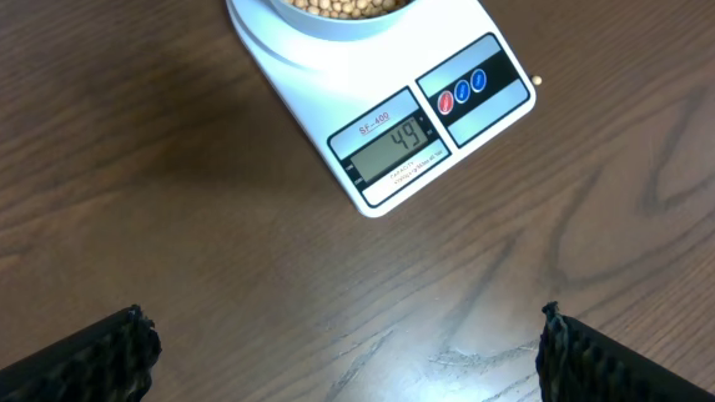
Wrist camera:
Q: which is nearer, the point at <568, 23> or the point at <340, 362>
A: The point at <340, 362>.
Q: For this image, determine the depth of the bowl at <338, 9>. A rough figure will do.
A: 24 centimetres.
Q: What's the camera's distance to the scale at <379, 100>? A rough figure will do.
A: 27 centimetres.
Q: Report the point-to-point distance between the scale at <379, 100> and the bowl at <338, 9>. A rough figure will do.
A: 6 centimetres.
Q: How far from the camera would you say the point at <496, 338> is? A rough figure will do.
A: 28 centimetres.
